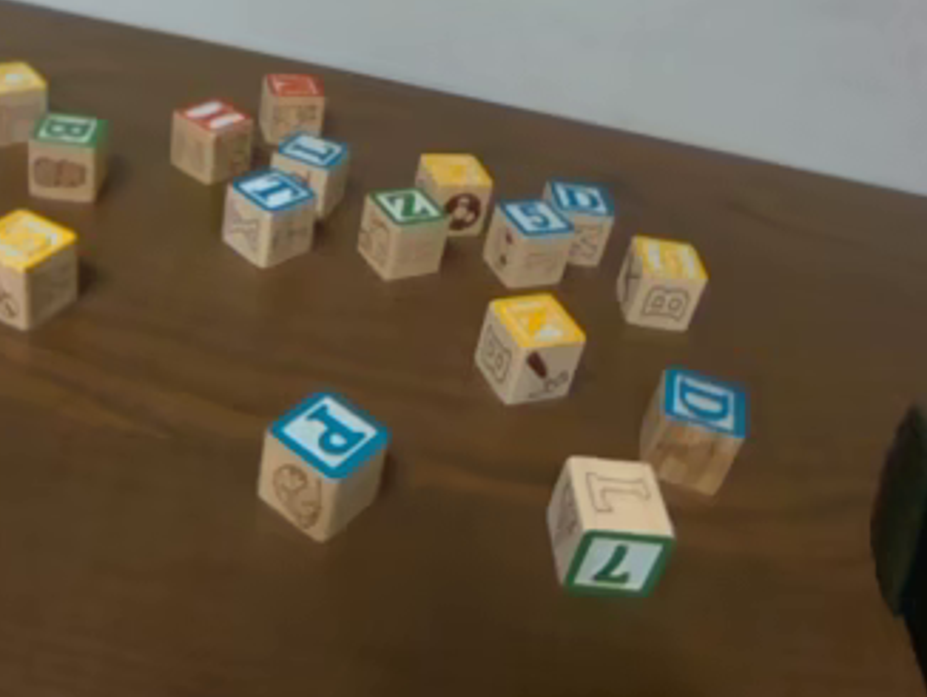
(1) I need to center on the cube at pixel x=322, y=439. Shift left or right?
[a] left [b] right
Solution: a
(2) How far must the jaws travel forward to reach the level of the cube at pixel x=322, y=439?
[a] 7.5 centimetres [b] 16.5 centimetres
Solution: b
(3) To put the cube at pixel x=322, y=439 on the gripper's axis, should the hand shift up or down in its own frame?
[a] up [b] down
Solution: b
